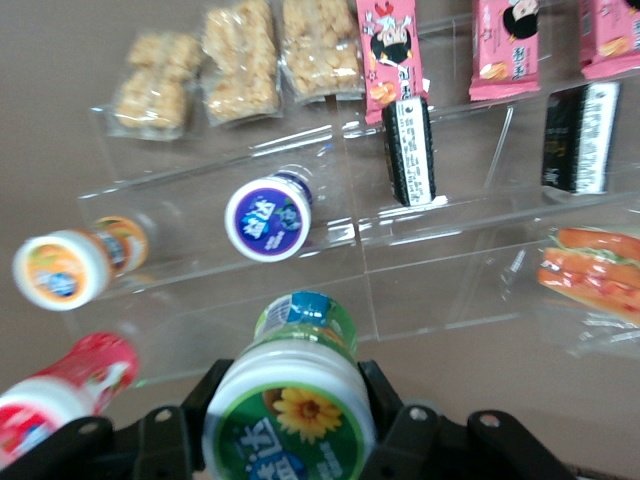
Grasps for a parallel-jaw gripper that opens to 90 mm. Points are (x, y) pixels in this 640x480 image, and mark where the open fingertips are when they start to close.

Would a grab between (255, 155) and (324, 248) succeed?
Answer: Yes

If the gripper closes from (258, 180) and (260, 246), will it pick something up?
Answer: No

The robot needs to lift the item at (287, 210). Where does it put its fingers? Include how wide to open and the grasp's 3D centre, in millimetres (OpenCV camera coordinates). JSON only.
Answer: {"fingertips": [[237, 175], [311, 251]], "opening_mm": 77, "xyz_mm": [-36, -19, 280]}

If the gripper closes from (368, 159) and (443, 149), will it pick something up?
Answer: Yes

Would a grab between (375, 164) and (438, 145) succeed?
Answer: Yes

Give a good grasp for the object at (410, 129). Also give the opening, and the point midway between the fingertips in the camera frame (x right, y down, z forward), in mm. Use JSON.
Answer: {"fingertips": [[372, 160], [440, 146]], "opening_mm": 52, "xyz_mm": [62, -66, 293]}

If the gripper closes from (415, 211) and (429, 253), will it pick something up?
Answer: Yes

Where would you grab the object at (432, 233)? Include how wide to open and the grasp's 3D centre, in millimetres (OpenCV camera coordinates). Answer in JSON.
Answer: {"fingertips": [[413, 217], [441, 248]], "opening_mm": 46, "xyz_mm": [110, -8, 414]}

